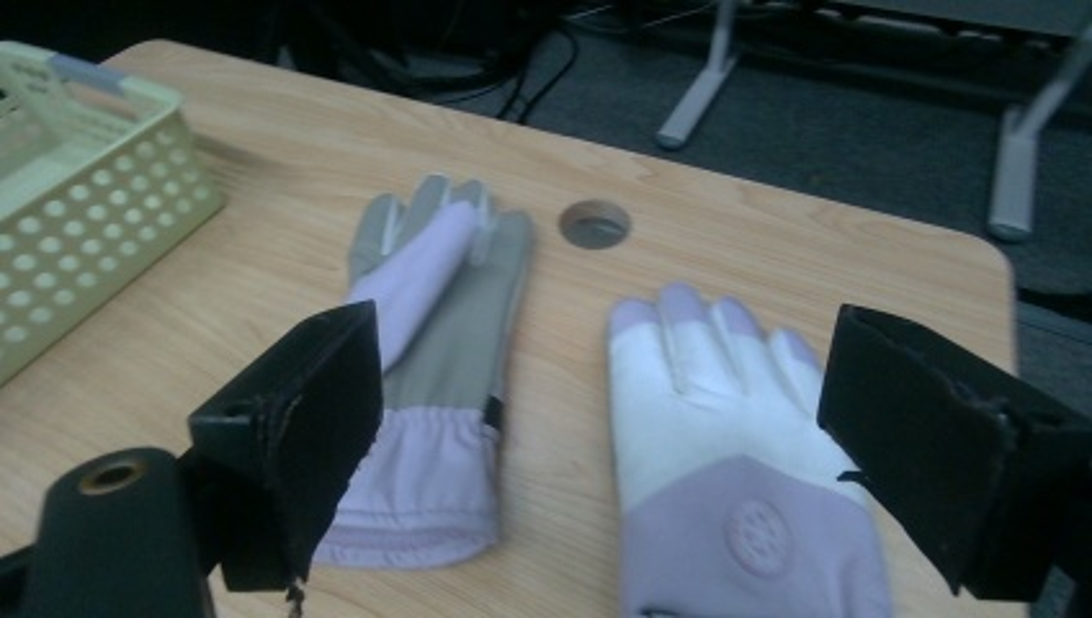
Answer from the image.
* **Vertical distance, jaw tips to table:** 17.2 centimetres
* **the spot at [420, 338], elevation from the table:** 2.2 centimetres
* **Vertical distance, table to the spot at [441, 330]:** 2.2 centimetres
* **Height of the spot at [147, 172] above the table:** 5.6 centimetres
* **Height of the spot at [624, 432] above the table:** 2.8 centimetres
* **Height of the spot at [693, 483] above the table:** 3.8 centimetres
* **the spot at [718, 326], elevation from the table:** 2.7 centimetres
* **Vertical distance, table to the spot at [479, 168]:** 0.0 centimetres
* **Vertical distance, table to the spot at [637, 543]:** 2.8 centimetres
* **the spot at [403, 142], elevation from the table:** 0.0 centimetres
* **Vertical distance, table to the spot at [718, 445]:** 3.8 centimetres
